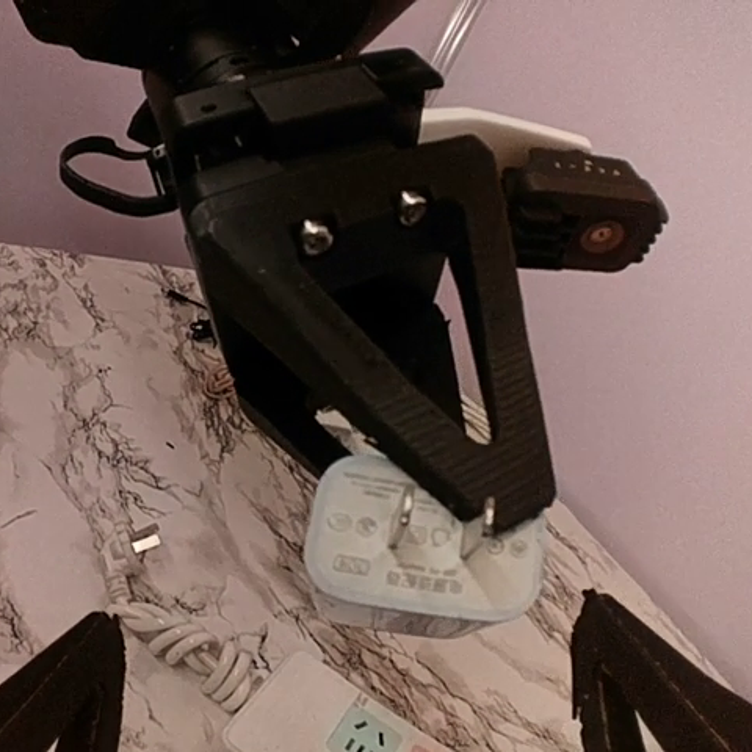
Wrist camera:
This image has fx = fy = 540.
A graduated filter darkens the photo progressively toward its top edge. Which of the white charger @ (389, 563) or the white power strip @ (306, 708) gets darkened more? the white charger
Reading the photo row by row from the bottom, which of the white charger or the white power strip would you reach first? the white power strip
